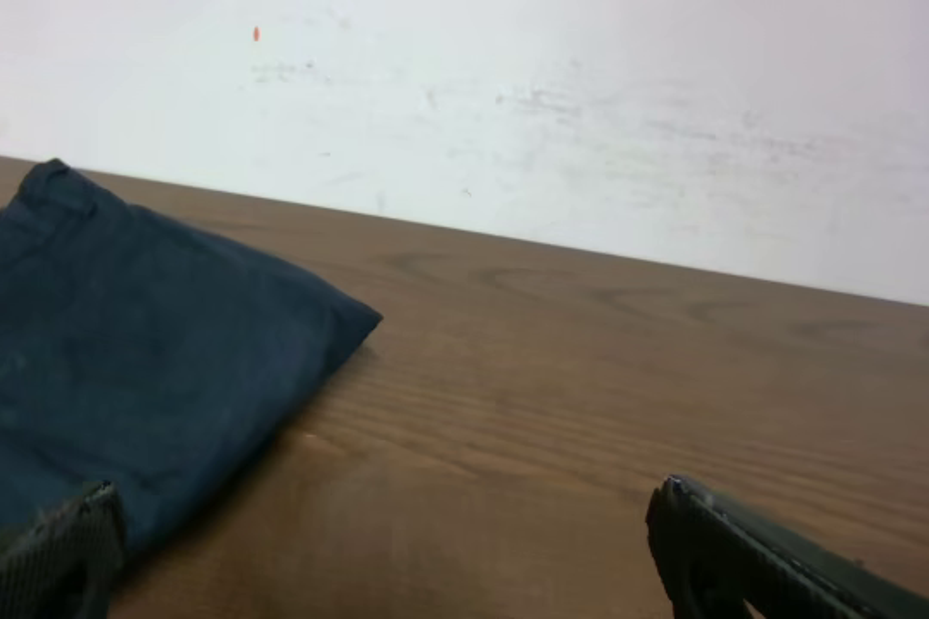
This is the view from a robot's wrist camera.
Input: left or right to line up w/ the dark fabric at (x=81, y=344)?
Output: left
Input: How far forward, along the gripper's axis, is the dark fabric from the tips of the jaws?
Output: 16.7 cm
